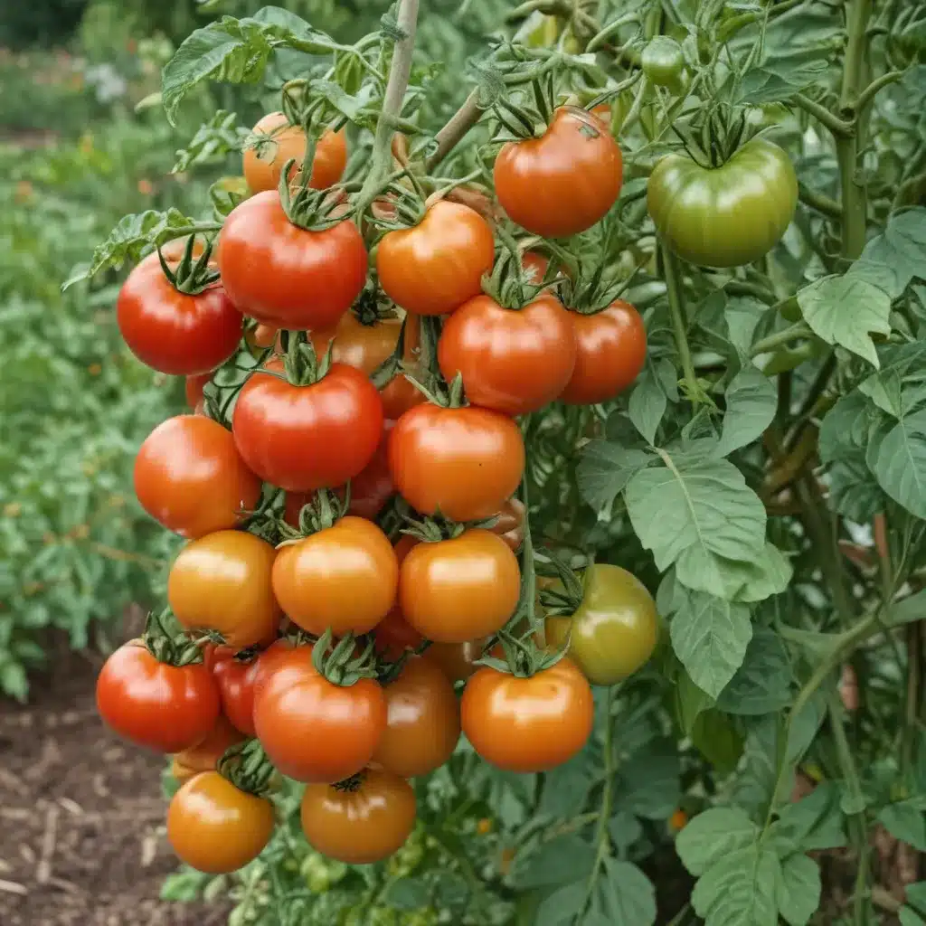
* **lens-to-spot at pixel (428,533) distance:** 82.2 centimetres
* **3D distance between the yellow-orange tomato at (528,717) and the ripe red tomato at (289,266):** 25.0 centimetres
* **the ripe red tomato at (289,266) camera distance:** 77.9 centimetres
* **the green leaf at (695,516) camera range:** 82.5 centimetres
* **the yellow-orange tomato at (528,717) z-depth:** 82.7 centimetres
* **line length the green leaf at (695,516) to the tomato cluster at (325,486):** 18.3 centimetres
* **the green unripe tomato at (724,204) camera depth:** 82.7 centimetres
